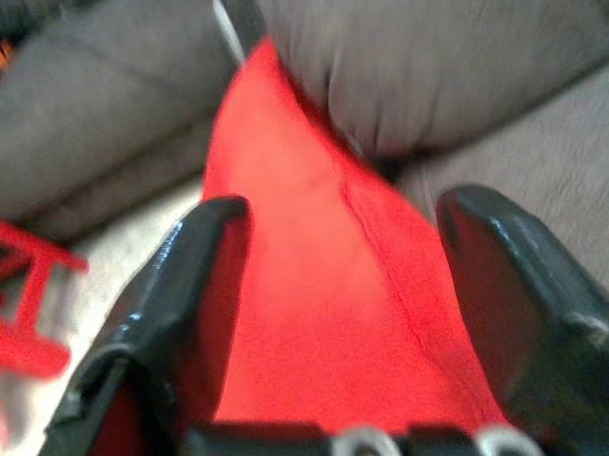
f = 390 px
Question: Please tell me whether the surface at (448, 213) or the surface at (534, 250) is farther from the camera. Answer in a sentence.
Answer: The surface at (448, 213) is further away.

Question: Please tell me whether the surface at (338, 322) or the surface at (123, 161) is farther from the camera. Answer in a sentence.
Answer: The surface at (123, 161) is further away.

Question: Please tell me whether the surface at (483, 211) or the surface at (571, 25) is farther from the camera. Answer in a sentence.
Answer: The surface at (571, 25) is further away.

Question: I'd like the distance from the camera to the surface at (404, 285). Answer in a sentence.
Answer: It's 16.8 cm away.

Question: Q: distance between the surface at (338, 322) and the surface at (534, 250)? Answer in a sentence.
Answer: It's about 10.8 cm.

Question: Please compute the straight-line distance between the surface at (123, 161) and the surface at (404, 285). Answer in a sentence.
Answer: I'd say 82.8 cm.

